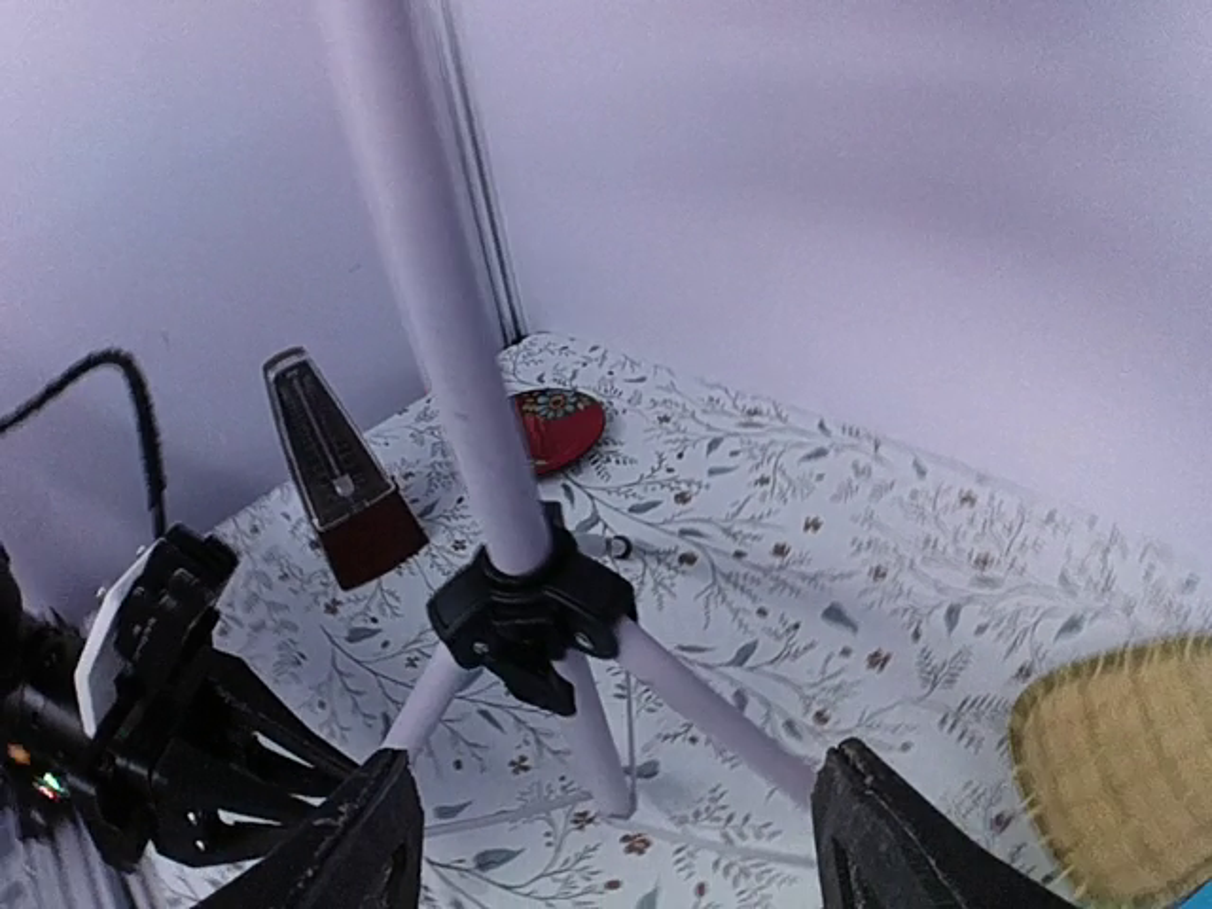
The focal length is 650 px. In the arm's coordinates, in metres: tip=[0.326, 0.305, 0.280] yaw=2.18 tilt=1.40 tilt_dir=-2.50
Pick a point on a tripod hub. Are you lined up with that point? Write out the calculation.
Tripod hub: at (525, 616)
Where the gripper would land, going straight down: below the picture
Offset right in the picture ≈ -0.033 m
Offset up in the picture ≈ 0.071 m
Picture right, in the arm's axes = (cos(yaw), sin(yaw)) = (cos(2.18), sin(2.18)) = (-0.572, 0.820)
Picture up, in the arm's axes = (-sin(yaw), cos(yaw)) = (-0.820, -0.572)
Move = offset right · picture right + offset up · picture up = -0.033 · (-0.572, 0.820) + 0.071 · (-0.820, -0.572) = (-0.039, -0.068) m
New position = tip + move = (0.326, 0.305) + (-0.039, -0.068) = (0.287, 0.237) m
Length of the move = √((-0.039)² + (-0.068)²) = 0.078 m
Lined up (within 0.02 m)? 0.078 ≥ 0.02, so no
